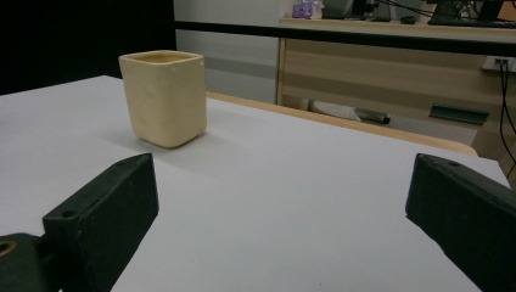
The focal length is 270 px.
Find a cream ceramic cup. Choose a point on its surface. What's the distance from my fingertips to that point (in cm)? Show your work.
Where the fingertips would meet: pixel (278, 161), depth ≈ 11.2 cm
Cream ceramic cup: pixel (162, 73), depth ≈ 29.0 cm
Forward = object depth - fingertip depth = 29.0 - 11.2 = 17.8 cm
Right of the fingertips ≈ -11.3 cm
Down from the fingertips ≈ -8.6 cm
Straight-line distance = √(forward² + right² + down²) = √(17.8² + (-11.3)² + (-8.6)²) = 22.8 cm
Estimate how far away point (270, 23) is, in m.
1.414
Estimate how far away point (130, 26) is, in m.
1.403
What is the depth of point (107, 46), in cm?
131.9
